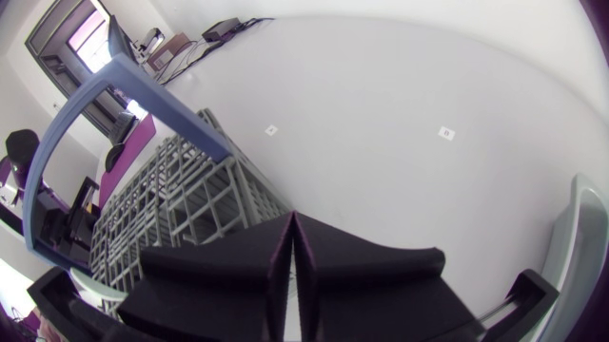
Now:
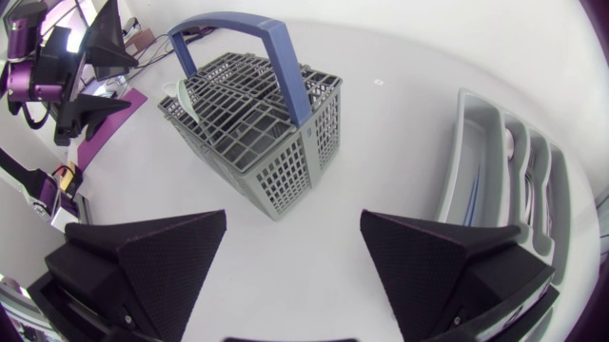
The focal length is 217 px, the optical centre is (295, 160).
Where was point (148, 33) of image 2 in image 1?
[183, 37]
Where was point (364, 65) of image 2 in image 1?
[424, 92]
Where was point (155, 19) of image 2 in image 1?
[185, 23]
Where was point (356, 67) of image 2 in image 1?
[410, 99]
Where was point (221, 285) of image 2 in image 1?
out of view
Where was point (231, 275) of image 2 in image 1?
out of view
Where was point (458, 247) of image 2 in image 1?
on the gripper
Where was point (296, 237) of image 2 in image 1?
out of view
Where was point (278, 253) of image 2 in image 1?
out of view
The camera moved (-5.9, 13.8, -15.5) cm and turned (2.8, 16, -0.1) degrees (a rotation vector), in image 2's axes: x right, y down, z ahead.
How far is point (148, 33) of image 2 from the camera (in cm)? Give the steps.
In image 1: (183, 37)
Lens distortion: too large to triangulate
Depth by eye ≈ 149.3 cm
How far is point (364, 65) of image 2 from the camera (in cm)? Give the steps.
In image 1: (424, 92)
Lens distortion: too large to triangulate
Depth by eye ≈ 43.9 cm
